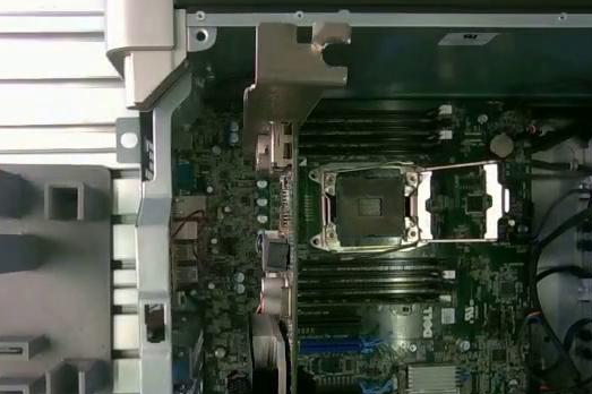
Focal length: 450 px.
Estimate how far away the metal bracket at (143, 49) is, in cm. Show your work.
Actual size ≈ 4.1 cm
Endpoints: (106, 49), (186, 49)
Size in the image = 186 − 106 = 80 px
Distance from the camera = focal length × actual size / size in the image = 450 × 4.1 / 80 = 23.1 cm
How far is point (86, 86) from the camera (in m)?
0.39
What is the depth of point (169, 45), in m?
0.22
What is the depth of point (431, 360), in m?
0.39
